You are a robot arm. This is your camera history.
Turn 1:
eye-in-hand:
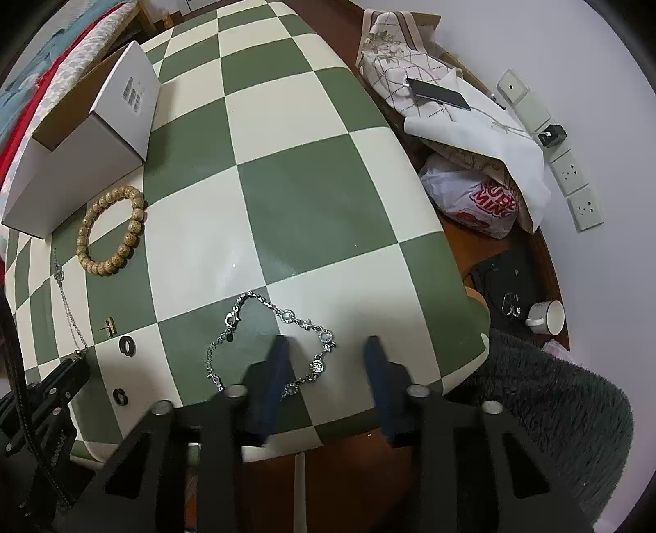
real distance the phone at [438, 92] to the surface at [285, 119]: 0.53 m
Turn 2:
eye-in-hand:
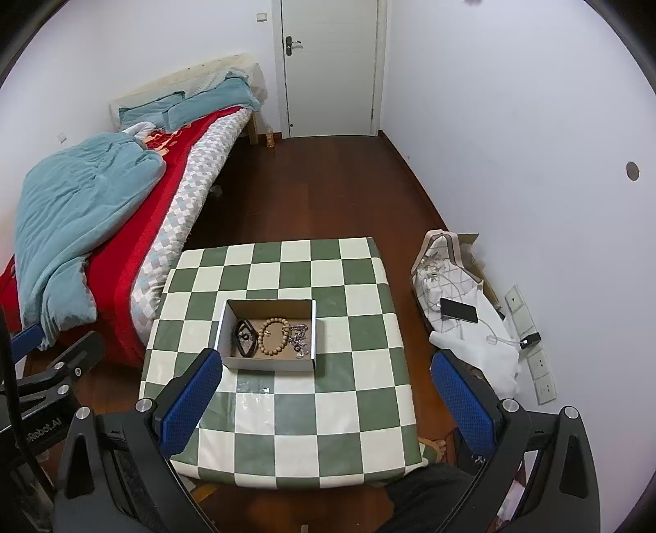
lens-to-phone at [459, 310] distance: 0.81 m
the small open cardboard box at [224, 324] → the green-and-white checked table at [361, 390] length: 0.29 m
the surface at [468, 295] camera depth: 0.86 m
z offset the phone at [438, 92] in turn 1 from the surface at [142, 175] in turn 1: 0.29 m
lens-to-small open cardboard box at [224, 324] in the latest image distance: 0.46 m
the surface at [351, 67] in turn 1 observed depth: 0.71 m
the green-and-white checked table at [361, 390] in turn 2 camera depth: 0.44 m
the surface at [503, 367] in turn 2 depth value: 0.62 m
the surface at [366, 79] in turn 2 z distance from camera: 1.74 m
